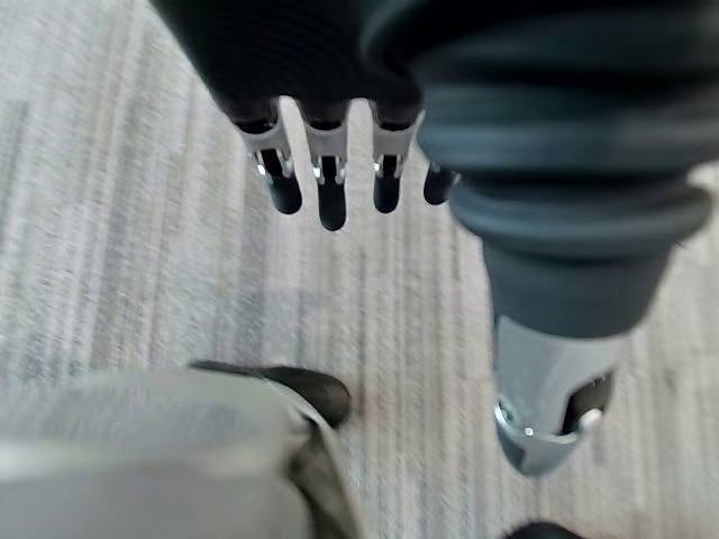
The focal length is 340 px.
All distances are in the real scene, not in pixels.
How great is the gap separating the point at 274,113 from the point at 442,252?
1.159ft

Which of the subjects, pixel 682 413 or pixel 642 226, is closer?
pixel 642 226

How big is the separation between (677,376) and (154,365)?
690mm

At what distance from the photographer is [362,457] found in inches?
14.52

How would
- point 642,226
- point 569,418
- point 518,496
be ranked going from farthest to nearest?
point 518,496 > point 569,418 > point 642,226

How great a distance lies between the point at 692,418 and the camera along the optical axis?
49.4 cm

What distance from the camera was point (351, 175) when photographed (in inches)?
16.84

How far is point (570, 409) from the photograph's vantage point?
5.9 cm

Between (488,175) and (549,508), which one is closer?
(488,175)

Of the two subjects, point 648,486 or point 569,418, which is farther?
point 648,486

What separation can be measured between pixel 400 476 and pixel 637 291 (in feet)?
1.314

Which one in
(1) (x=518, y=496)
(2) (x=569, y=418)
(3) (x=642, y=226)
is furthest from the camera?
(1) (x=518, y=496)

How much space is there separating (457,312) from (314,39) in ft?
1.306

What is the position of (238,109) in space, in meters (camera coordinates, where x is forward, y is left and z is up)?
(0.092, 0.036, 0.046)

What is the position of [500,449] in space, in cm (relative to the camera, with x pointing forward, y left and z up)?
(41.1, -15.8, -20.8)

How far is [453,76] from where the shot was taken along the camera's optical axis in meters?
0.046

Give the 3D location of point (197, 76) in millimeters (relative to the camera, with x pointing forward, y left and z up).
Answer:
(402, 206, 239)

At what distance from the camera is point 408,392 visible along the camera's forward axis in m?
0.398

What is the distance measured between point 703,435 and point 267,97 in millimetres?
720

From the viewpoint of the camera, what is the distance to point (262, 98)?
0.269 ft

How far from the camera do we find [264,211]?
397 millimetres

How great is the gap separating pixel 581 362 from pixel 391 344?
358mm

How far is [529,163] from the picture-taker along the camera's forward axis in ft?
0.133
